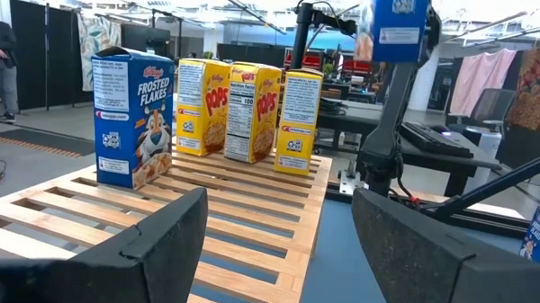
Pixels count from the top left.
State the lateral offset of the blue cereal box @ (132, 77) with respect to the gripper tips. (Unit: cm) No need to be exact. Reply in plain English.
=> 11 centimetres to the left, approximately.
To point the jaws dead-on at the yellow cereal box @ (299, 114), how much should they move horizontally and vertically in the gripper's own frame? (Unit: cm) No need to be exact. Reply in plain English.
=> Go 4 centimetres to the right and 2 centimetres down.
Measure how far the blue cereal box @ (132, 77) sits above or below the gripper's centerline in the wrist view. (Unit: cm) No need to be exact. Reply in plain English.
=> About 3 centimetres up.
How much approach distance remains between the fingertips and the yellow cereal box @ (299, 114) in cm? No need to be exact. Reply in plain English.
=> 23 centimetres from the fingertips.
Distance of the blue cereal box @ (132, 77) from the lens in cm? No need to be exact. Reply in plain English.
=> Maybe 25 centimetres.
